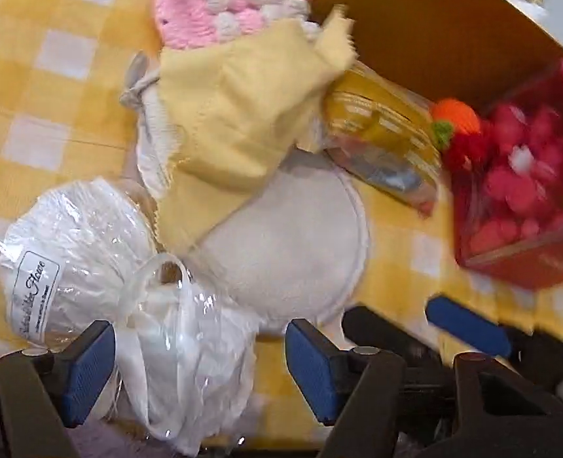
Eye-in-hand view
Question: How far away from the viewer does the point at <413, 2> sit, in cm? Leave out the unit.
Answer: 26.3

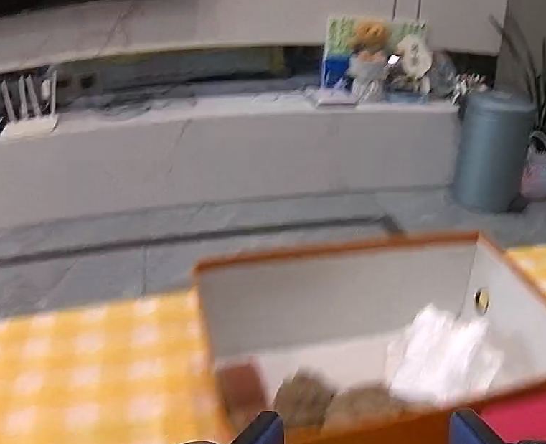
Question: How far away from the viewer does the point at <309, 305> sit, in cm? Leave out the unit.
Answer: 49.8

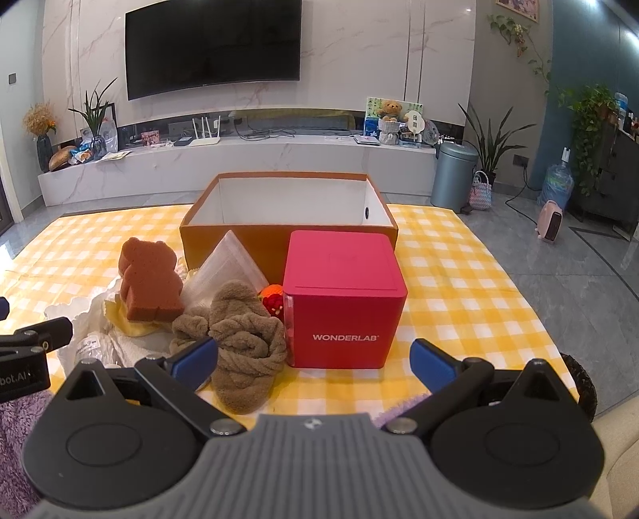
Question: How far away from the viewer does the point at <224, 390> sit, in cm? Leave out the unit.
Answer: 28.2

